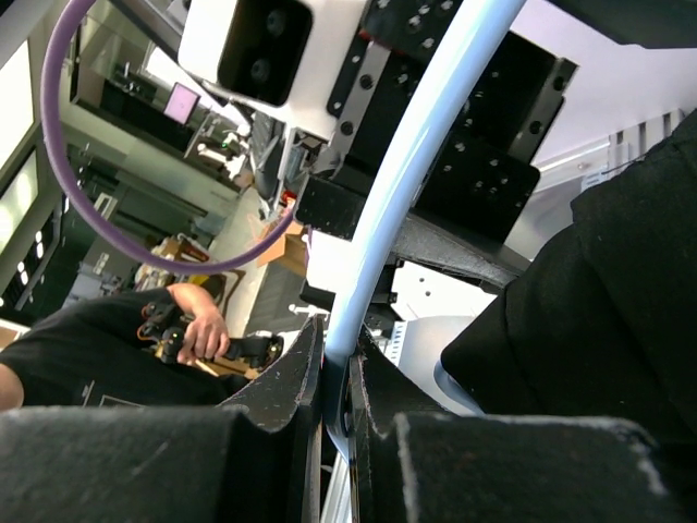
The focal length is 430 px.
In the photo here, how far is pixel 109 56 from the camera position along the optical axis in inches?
182.35

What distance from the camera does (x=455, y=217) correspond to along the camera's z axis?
193 mm

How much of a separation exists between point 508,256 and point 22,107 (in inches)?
236.80

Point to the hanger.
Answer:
(405, 185)

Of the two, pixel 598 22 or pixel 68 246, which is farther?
pixel 68 246

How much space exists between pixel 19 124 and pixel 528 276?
6097mm

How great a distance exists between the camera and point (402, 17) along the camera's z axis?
6.31 inches

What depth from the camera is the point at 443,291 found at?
1.691 ft

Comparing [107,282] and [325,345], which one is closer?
[325,345]

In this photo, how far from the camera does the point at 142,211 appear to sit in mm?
5445

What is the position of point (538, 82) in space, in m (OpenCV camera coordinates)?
(0.084, -0.080, 0.186)

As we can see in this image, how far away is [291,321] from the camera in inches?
123.25

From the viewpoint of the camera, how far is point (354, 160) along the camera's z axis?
0.187 metres

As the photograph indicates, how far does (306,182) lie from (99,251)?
19.037 ft

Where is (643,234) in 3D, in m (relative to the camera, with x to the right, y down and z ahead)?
(0.089, -0.009, 0.127)

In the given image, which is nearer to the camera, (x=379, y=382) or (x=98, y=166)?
(x=379, y=382)

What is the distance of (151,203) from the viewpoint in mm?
5483

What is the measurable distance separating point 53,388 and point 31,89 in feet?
17.349
